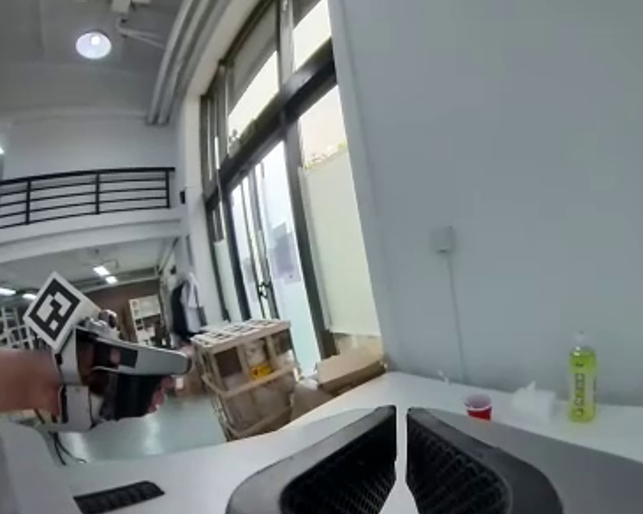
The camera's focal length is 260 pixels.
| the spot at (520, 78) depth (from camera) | 0.56 m |
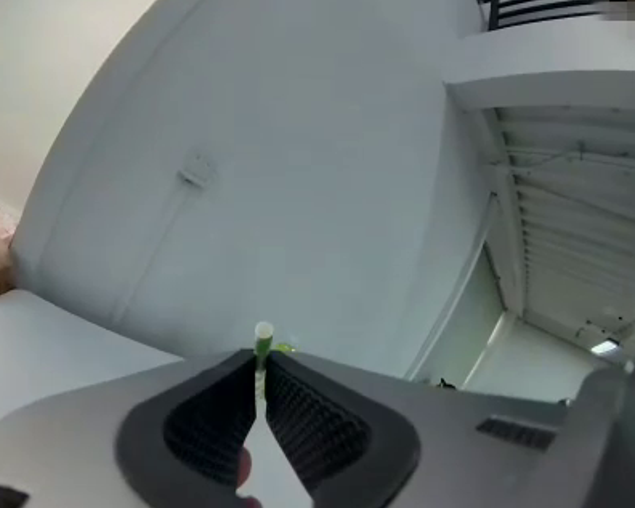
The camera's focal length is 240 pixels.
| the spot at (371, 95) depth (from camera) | 0.85 m |
